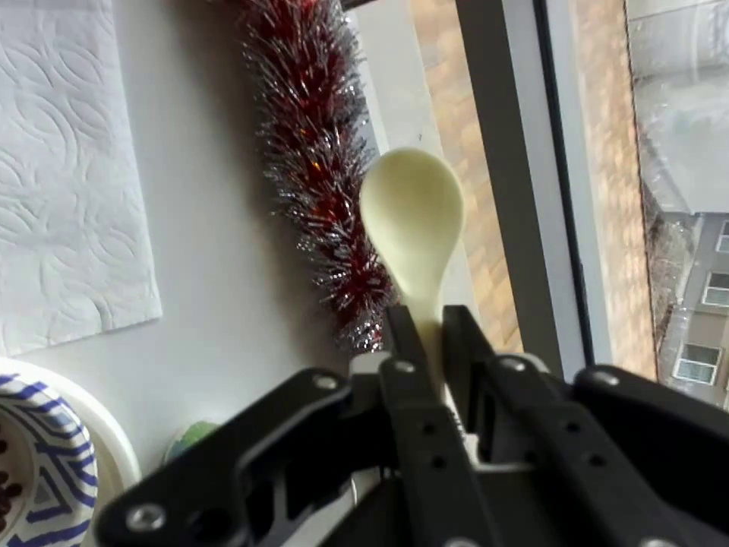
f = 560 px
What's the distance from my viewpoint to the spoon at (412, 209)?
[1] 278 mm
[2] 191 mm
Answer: 2
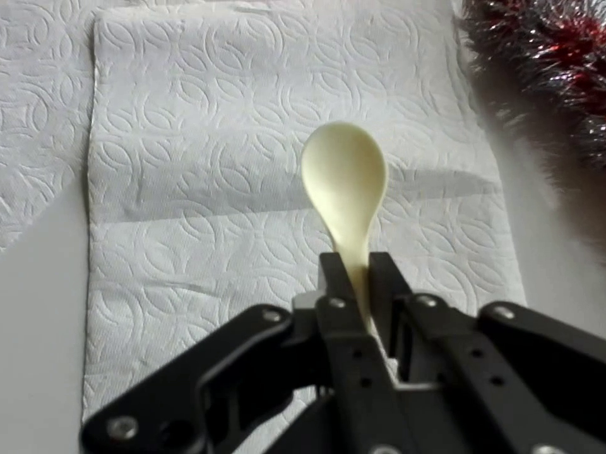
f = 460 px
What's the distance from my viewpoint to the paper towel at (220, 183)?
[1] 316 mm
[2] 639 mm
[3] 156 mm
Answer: 1
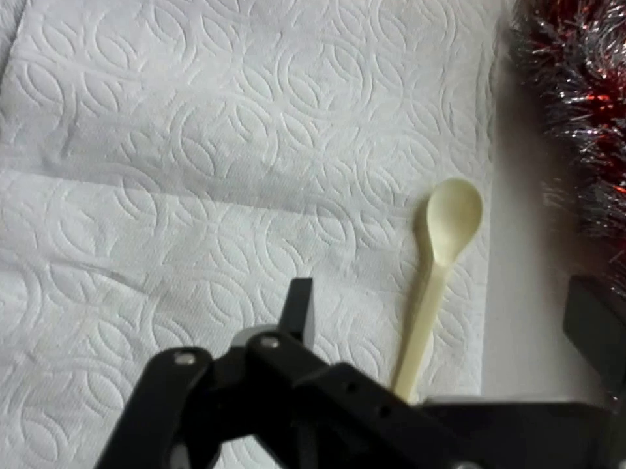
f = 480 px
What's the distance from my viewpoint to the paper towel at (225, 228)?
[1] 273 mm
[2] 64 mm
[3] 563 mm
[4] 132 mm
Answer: 1
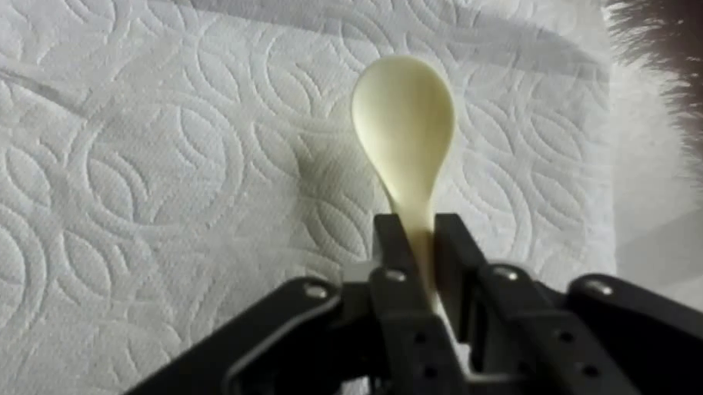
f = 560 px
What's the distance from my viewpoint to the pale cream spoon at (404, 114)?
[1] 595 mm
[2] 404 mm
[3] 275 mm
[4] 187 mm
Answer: 4
